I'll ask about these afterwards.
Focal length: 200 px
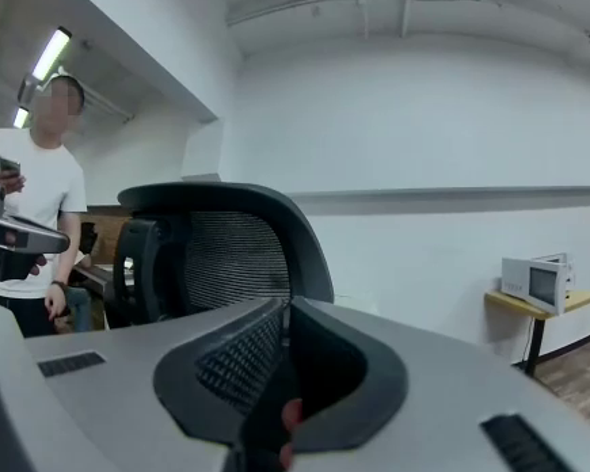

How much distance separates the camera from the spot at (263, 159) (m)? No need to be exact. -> 1.6 meters
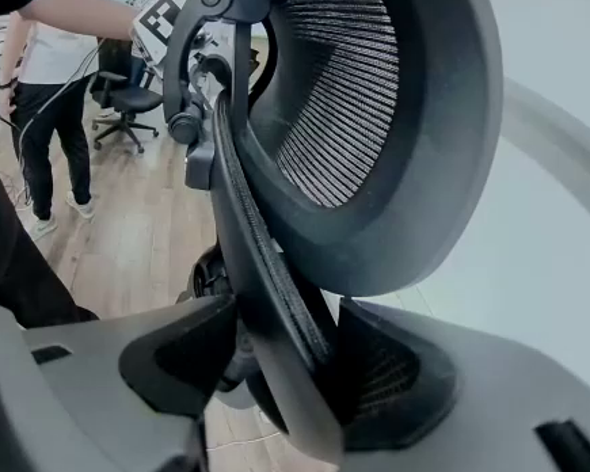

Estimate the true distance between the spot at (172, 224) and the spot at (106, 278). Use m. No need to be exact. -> 0.5 meters
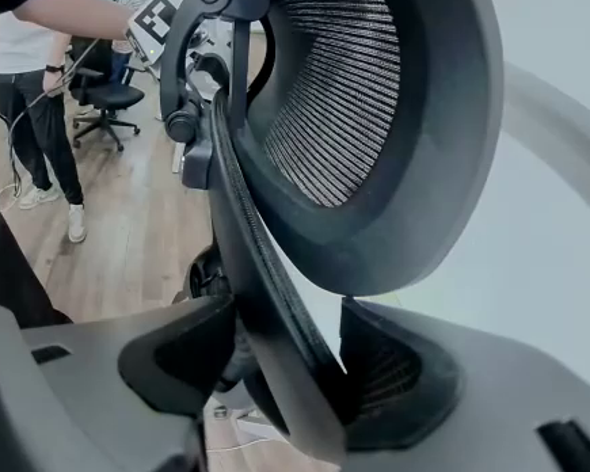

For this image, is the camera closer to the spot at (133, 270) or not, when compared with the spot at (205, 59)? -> No
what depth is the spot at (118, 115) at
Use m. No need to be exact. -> 1.5 meters
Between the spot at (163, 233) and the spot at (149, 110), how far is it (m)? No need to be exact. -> 1.8 meters
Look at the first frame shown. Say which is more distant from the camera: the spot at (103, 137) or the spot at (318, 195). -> The spot at (103, 137)
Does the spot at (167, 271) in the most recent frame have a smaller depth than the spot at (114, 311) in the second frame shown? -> No
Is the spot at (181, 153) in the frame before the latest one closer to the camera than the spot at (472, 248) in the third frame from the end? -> No
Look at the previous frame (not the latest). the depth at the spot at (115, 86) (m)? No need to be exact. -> 1.1 meters
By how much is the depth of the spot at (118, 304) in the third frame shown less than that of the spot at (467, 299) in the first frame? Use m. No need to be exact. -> 0.5 meters
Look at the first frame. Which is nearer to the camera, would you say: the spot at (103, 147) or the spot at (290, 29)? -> The spot at (290, 29)
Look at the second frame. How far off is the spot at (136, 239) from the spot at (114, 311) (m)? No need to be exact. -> 0.4 meters
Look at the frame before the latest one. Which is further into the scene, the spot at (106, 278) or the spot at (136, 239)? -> The spot at (136, 239)
